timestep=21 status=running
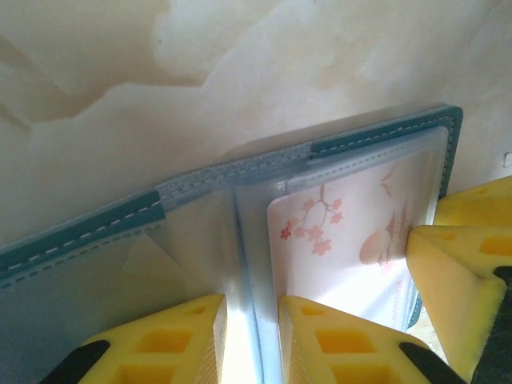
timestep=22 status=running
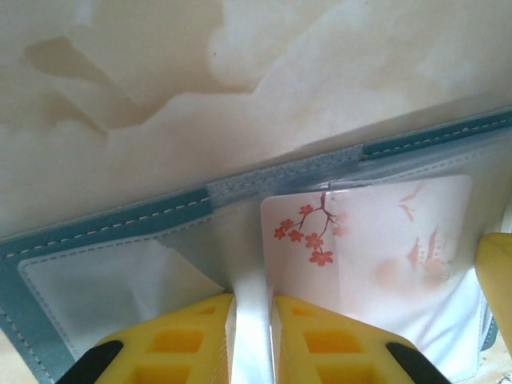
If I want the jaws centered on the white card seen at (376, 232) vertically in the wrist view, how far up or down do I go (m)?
0.024 m up
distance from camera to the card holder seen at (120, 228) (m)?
approximately 0.079 m
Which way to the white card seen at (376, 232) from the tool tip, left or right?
right
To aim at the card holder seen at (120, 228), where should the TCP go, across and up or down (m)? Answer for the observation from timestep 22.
0.034 m left, 0.030 m up
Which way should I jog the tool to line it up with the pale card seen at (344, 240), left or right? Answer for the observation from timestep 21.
right
